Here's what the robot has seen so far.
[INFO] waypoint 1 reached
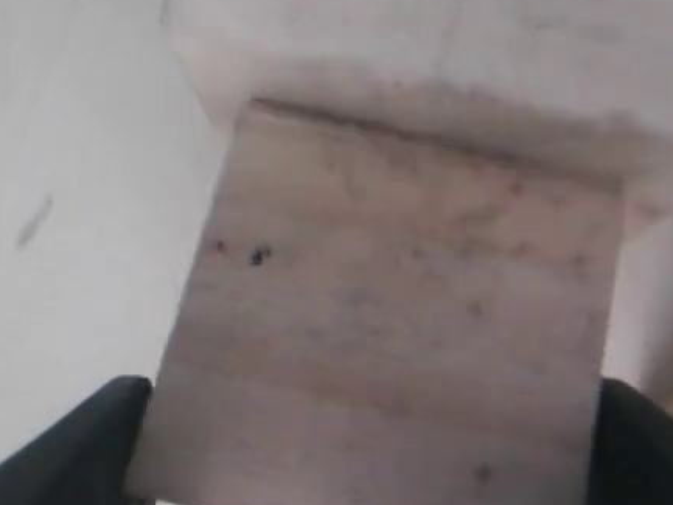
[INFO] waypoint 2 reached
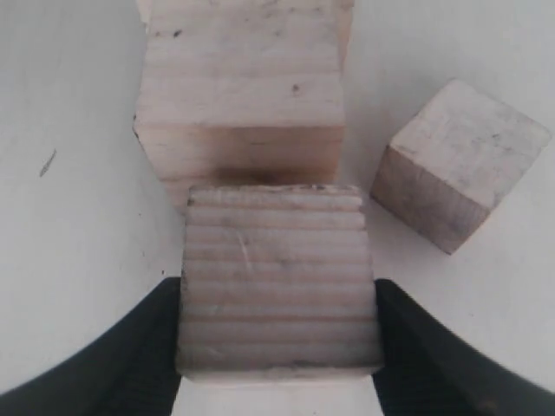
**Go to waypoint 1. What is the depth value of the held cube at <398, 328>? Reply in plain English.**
The held cube at <398, 328> is at a depth of 4.2 inches.

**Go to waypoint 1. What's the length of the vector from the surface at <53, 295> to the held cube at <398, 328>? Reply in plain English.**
The surface at <53, 295> and the held cube at <398, 328> sit about 3.9 inches from each other.

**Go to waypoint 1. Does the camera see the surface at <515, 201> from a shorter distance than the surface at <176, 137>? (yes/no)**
Yes

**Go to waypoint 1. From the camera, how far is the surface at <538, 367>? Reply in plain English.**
The estimated depth of the surface at <538, 367> from the camera is 4.1 inches.

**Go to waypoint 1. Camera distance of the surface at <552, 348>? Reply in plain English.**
The surface at <552, 348> has a depth from the camera of 4.1 inches.

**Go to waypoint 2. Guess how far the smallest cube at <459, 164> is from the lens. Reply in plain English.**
The camera's distance to the smallest cube at <459, 164> comes out to 5.3 inches.

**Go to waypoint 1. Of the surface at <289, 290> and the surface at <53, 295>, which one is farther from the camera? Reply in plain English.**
Between the surface at <289, 290> and the surface at <53, 295>, the one that lies farther from the camera is the surface at <53, 295>.

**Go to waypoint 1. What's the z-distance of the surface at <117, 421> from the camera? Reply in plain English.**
Relative to the camera, the surface at <117, 421> sits at a depth of 4.1 inches.

